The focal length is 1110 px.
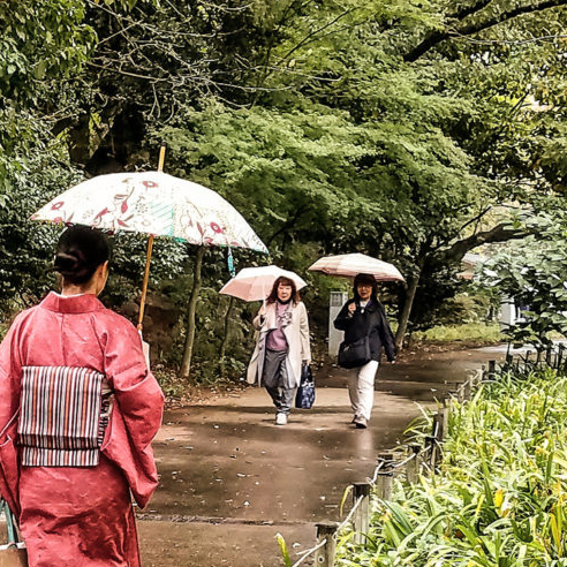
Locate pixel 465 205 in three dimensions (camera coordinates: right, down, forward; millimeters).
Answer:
(2947, -1263, 17802)

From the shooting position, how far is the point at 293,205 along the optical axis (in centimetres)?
1404

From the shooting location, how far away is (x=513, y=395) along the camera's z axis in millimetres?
10267

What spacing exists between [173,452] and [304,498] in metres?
2.18

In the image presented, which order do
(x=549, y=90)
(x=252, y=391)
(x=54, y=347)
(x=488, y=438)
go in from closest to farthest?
(x=54, y=347) → (x=488, y=438) → (x=252, y=391) → (x=549, y=90)

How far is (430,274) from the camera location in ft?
74.0

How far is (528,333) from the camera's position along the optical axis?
12.6m

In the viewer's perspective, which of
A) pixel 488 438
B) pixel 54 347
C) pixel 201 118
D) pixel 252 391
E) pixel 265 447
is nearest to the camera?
pixel 54 347

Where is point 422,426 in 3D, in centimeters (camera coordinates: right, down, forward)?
(124, 129, 984)

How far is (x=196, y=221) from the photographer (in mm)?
5943

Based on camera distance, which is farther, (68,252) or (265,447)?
(265,447)

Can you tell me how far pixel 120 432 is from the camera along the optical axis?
456 cm

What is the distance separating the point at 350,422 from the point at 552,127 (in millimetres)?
7528

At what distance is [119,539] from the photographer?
15.2 ft

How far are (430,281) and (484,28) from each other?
737 cm

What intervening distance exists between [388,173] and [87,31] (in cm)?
585

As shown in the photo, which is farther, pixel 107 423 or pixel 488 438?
pixel 488 438

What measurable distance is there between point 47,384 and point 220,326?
12.5 meters

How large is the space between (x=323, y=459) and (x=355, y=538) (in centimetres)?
442

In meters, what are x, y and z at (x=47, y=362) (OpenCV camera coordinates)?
(-0.95, 0.32, 4.53)

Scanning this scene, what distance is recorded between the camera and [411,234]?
19706 millimetres

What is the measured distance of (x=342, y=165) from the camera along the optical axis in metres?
13.3

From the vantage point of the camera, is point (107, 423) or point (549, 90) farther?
point (549, 90)
